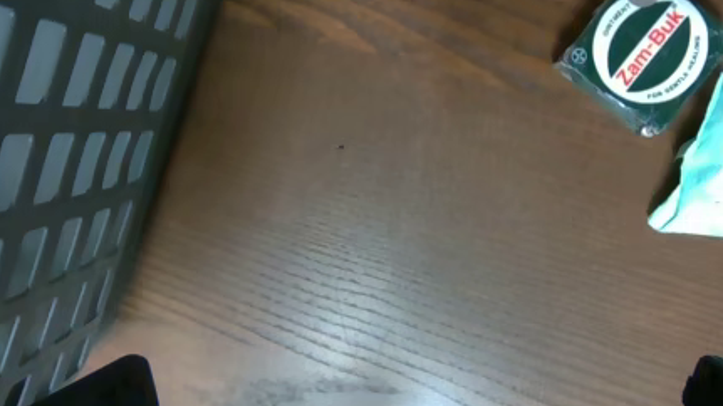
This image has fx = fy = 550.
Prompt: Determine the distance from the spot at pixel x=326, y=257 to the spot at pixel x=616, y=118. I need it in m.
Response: 0.177 meters

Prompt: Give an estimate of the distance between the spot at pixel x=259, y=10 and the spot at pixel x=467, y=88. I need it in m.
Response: 0.122 meters

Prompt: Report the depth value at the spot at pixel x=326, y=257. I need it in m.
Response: 0.314 meters

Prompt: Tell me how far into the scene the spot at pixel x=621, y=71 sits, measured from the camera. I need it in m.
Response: 0.256 meters

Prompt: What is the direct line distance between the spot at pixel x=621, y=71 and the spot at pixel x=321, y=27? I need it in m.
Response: 0.159 meters

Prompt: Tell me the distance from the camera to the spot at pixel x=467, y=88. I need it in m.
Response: 0.292 meters

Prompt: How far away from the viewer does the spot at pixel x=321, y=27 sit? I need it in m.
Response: 0.301 meters

